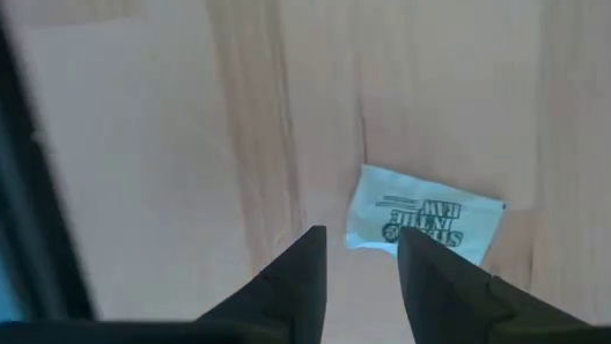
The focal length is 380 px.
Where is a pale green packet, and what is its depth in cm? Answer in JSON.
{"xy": [399, 200], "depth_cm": 13.9}
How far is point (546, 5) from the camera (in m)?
0.123
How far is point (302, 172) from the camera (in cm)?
13.4
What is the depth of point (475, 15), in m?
0.123
